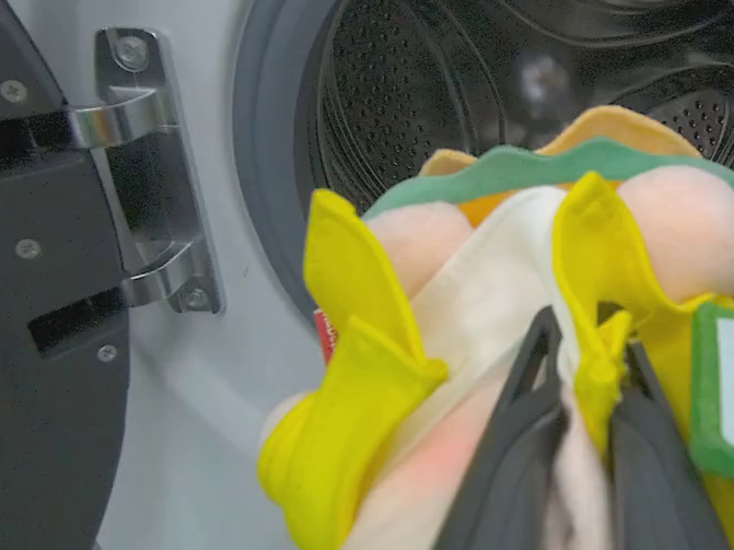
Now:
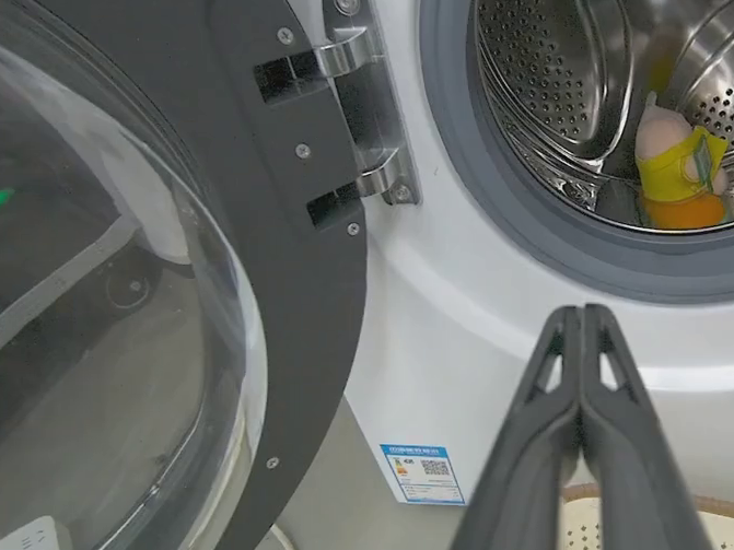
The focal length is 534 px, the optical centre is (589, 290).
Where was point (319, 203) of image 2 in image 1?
[55, 320]
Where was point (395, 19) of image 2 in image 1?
[198, 81]
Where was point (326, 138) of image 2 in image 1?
[71, 230]
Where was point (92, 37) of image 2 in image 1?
out of view
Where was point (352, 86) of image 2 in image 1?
[132, 160]
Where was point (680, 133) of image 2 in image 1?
hidden
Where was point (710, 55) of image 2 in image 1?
hidden
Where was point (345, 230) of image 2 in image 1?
[93, 355]
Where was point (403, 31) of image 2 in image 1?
[208, 97]
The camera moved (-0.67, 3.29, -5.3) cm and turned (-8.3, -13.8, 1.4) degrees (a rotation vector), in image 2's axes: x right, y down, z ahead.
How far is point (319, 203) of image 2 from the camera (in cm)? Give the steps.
In image 1: (55, 320)
Lens distortion: too large to triangulate
Estimated depth ≈ 31.8 cm
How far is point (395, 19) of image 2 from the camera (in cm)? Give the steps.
In image 1: (198, 81)
Lens distortion: too large to triangulate
Estimated depth ≈ 31.5 cm
